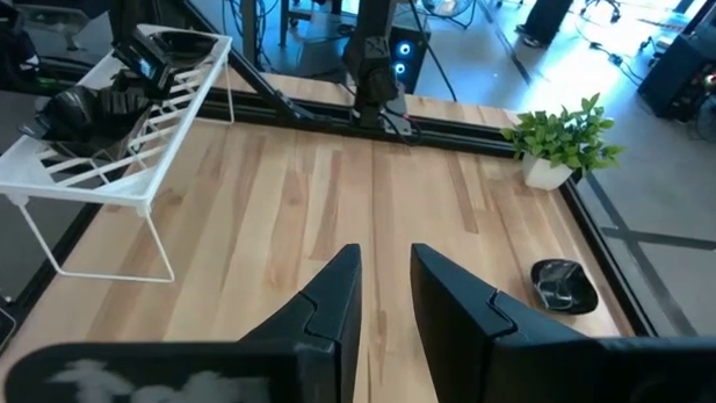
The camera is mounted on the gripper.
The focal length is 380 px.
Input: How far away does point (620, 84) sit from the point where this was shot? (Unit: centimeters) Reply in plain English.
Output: Maybe 331.6 centimeters.
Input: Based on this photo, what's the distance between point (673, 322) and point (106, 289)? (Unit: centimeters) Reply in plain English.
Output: Roughly 205.0 centimeters.
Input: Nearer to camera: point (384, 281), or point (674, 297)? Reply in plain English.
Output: Point (384, 281) is nearer the lens.
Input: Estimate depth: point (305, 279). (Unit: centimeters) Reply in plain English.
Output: About 47.7 centimeters from the camera.
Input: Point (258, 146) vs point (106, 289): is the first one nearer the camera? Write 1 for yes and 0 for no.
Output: 0
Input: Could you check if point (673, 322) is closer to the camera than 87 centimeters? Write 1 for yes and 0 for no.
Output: 0
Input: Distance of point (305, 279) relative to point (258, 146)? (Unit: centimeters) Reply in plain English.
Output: My estimate is 27.1 centimeters.
